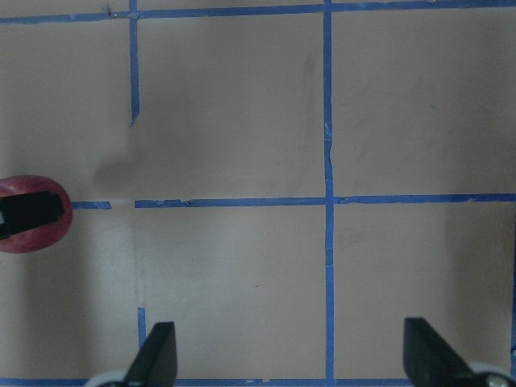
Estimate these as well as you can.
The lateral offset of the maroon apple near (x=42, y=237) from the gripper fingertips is 246mm to the left.
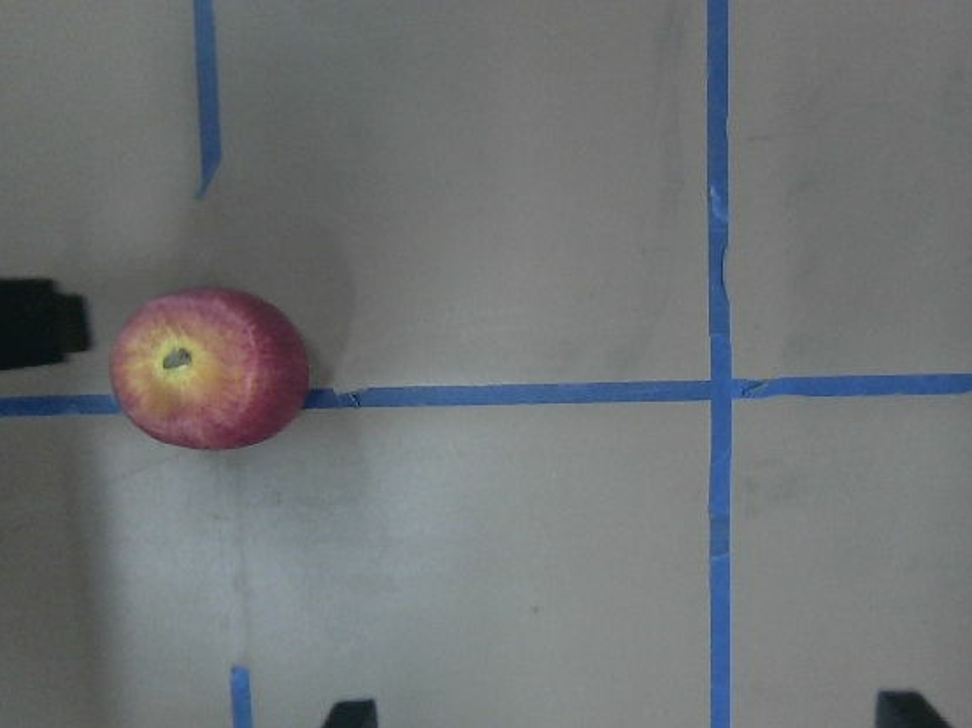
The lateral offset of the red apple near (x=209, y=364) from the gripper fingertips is 158mm to the left.
